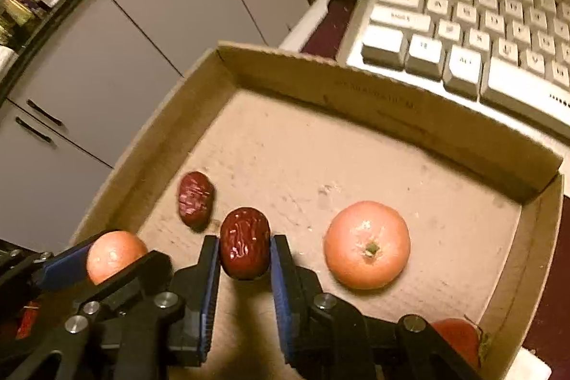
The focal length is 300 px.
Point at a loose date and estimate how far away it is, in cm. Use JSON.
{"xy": [195, 198], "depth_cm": 15.5}
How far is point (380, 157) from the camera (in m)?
0.139
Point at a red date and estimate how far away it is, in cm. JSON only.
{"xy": [244, 242], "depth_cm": 11.4}
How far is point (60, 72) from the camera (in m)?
0.641
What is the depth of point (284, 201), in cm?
15.1
